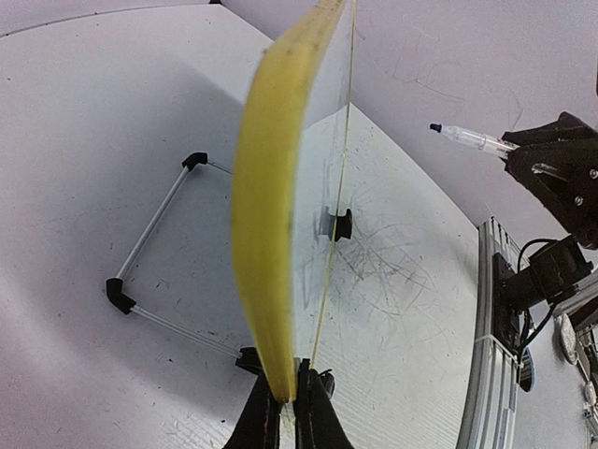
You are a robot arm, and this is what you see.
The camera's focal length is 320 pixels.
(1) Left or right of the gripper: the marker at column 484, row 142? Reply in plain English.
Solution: In this image, the marker at column 484, row 142 sits on the gripper's right.
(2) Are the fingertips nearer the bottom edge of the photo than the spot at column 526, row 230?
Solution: Yes.
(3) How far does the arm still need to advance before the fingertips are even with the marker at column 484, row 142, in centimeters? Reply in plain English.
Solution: Projected onto the approach axis, the distance from the fingertips to the marker at column 484, row 142 comes to 9.1 centimeters.
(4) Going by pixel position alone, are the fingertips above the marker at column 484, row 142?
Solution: No.
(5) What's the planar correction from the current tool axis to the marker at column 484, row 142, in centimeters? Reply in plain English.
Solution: Aligning the claw with the marker at column 484, row 142 in the gripper's frame takes 10.6 centimeters right and 6.0 centimeters up.
